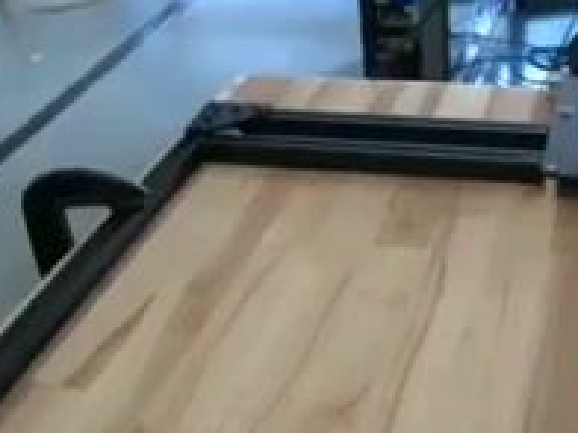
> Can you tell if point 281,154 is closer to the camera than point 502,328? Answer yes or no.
No.
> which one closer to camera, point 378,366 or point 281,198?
Point 378,366.
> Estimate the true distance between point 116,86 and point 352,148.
250.9 centimeters.
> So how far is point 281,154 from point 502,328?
30.1 centimeters.
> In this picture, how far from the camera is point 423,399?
57.0 centimeters.
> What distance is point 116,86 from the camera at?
325.1 centimeters.
